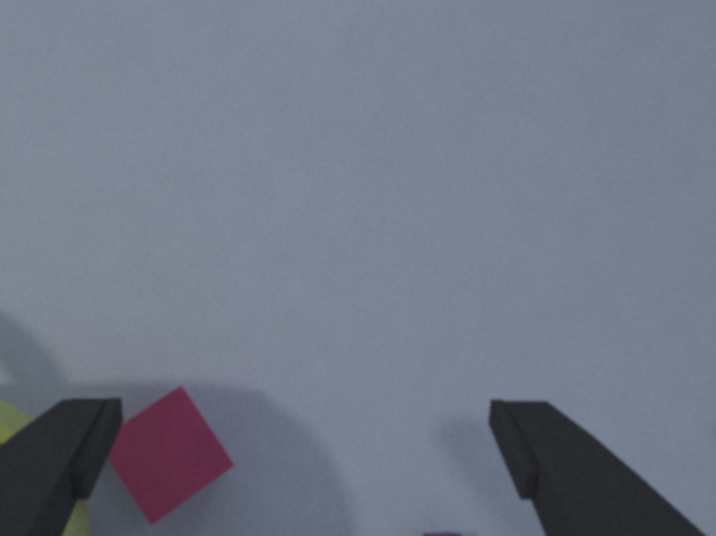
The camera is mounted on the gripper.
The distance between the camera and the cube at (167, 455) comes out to 20.1 cm.
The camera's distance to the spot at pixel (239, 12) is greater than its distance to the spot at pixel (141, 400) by 4.0 cm.
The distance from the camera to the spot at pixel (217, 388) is 23.6 cm.
